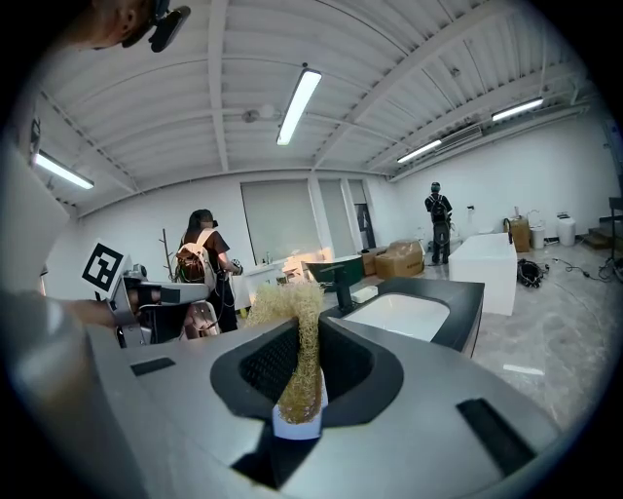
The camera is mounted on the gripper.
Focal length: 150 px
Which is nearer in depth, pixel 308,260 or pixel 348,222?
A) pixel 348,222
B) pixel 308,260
B) pixel 308,260
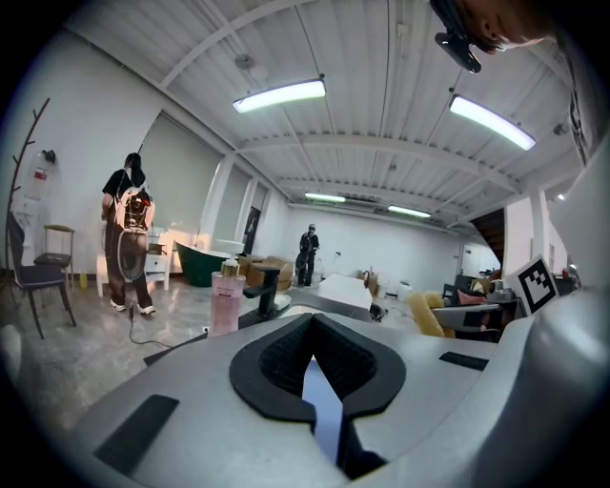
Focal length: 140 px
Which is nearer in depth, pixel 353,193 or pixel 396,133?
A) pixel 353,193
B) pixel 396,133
B) pixel 396,133
